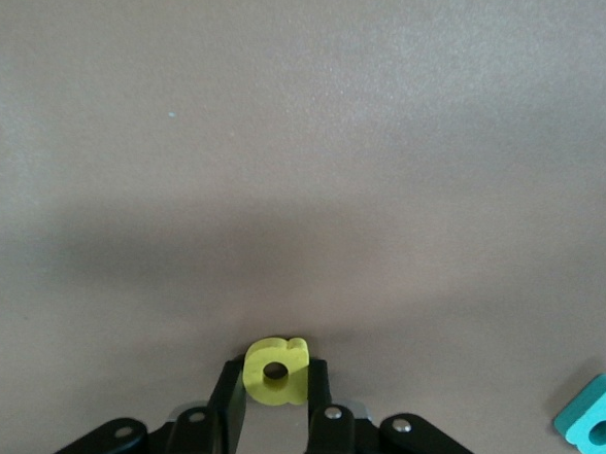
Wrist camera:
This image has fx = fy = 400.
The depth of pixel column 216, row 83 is 137 mm.
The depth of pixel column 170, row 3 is 132 mm.
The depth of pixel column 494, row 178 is 147 mm.
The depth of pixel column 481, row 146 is 144 mm.
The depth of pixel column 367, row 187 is 145 mm.
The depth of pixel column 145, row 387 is 155 mm.
